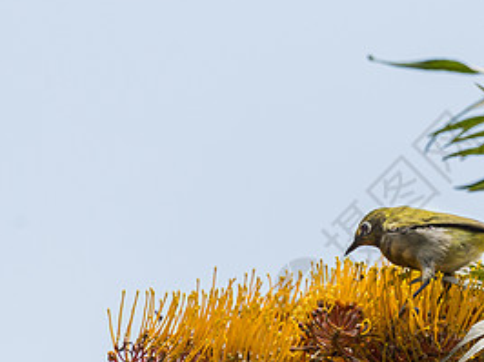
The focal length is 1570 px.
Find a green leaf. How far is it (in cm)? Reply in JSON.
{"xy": [430, 66], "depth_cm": 79.1}
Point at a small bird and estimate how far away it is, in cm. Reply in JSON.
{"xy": [433, 239], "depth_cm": 77.0}
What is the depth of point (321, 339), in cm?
75.8
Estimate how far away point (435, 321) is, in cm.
74.6
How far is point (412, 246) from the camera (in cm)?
77.1
